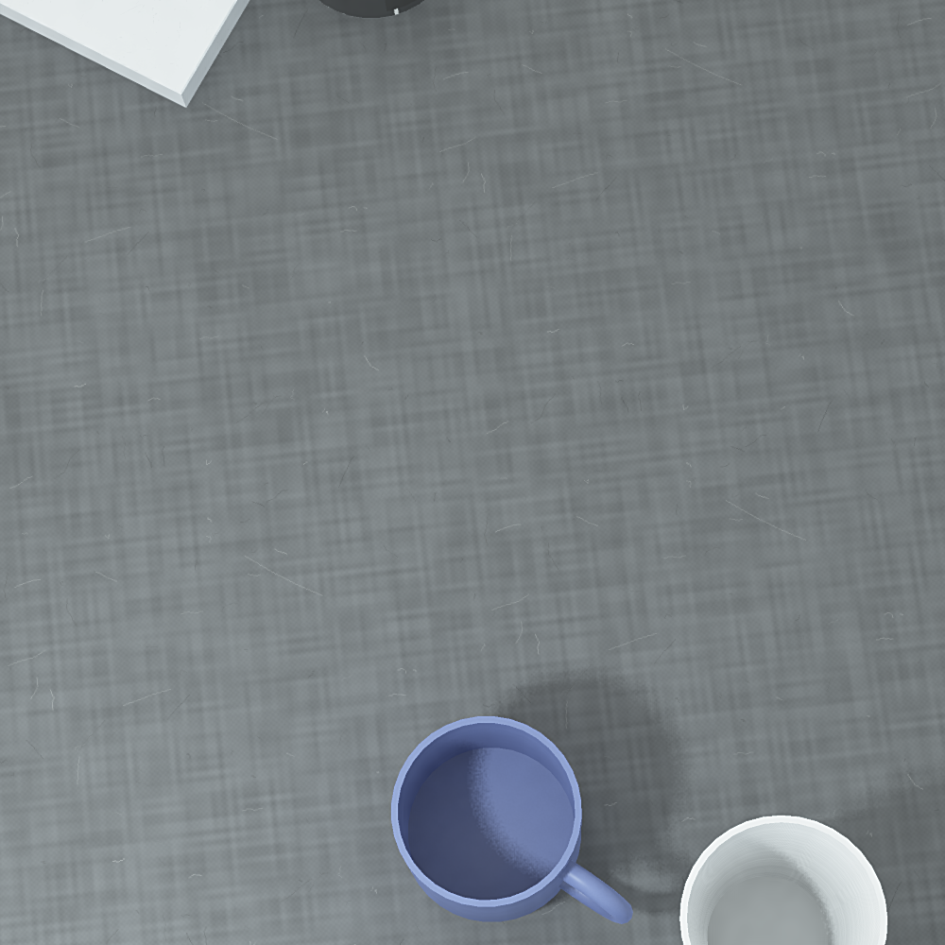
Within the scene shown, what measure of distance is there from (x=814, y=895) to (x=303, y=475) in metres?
0.323

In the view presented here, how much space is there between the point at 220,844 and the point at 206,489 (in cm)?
17.6

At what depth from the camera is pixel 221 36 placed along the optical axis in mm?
1479

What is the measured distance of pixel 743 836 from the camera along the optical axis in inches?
50.73

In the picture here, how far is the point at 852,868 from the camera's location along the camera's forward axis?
1.288 meters

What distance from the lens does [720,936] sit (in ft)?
4.502

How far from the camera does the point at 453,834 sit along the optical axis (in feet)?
4.553

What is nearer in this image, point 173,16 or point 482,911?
point 482,911

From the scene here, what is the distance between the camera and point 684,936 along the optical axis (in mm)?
1267

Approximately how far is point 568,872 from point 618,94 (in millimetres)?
410

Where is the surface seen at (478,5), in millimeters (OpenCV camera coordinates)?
(3, -241, 1490)

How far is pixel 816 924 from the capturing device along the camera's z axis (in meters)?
1.372

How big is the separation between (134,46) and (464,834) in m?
0.433

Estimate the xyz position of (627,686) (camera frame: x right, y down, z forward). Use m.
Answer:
(0.075, 0.104, 1.405)

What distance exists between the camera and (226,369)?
1450 mm

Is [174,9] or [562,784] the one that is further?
[174,9]

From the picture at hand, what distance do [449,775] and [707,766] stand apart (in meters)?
0.125

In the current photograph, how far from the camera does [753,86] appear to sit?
4.838 feet

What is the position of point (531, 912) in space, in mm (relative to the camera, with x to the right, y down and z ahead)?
(28, 210, 1380)

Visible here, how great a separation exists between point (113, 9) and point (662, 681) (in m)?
0.441
